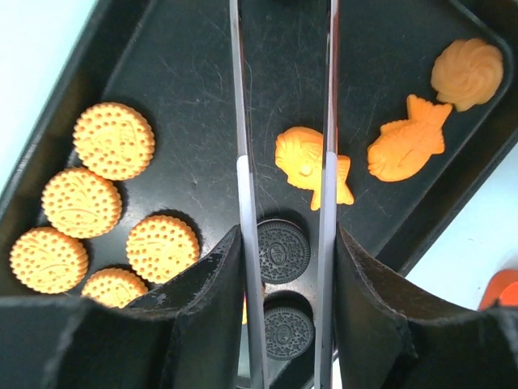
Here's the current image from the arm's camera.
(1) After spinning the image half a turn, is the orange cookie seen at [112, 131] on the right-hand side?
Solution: yes
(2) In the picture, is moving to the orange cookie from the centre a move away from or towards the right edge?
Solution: away from
